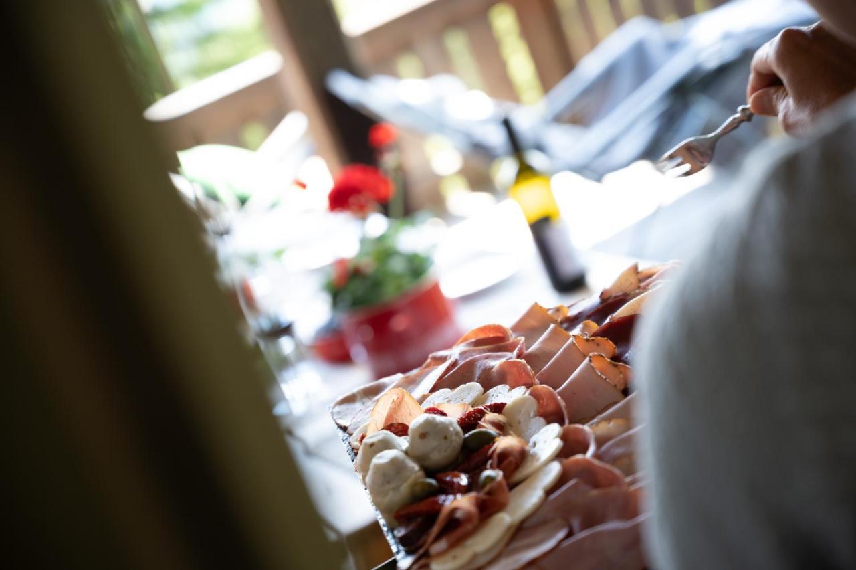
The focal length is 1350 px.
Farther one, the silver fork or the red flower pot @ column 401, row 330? the red flower pot
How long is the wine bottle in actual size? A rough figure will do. 1 ft
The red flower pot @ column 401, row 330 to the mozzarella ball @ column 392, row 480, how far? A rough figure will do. 3 ft
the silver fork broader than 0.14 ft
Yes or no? no
